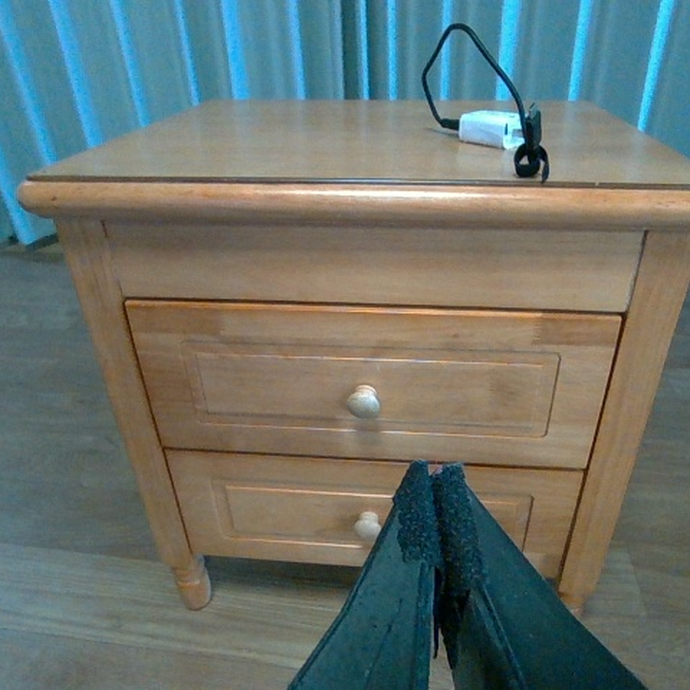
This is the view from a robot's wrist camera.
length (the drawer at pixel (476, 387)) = 37 cm
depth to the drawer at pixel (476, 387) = 45 cm
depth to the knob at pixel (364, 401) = 44 cm
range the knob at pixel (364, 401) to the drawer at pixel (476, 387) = 9 cm
